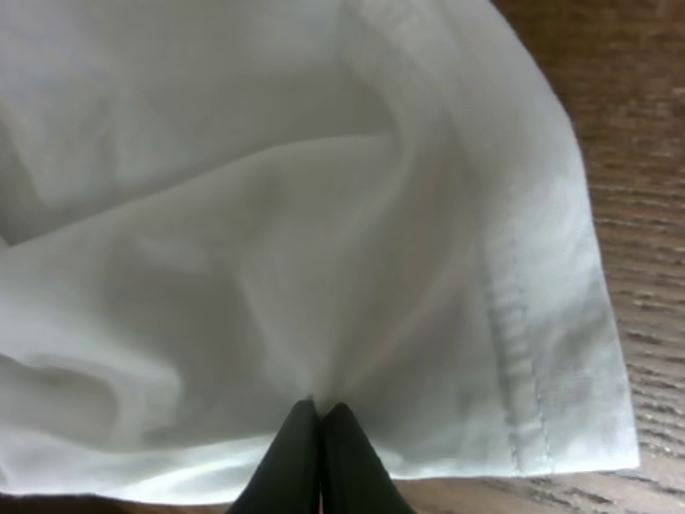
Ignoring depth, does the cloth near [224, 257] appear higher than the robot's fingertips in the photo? Yes.
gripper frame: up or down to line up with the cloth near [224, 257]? To aim directly at the cloth near [224, 257], the end effector must shift, in its own frame, up.
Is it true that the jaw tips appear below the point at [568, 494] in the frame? No.
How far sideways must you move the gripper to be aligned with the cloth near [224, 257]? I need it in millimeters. The lateral shift required before the jaws line up with the cloth near [224, 257] is 21 millimeters to the left.
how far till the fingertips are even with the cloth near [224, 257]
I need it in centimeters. The along-axis distance from the fingertips to the cloth near [224, 257] works out to 2.1 centimeters.
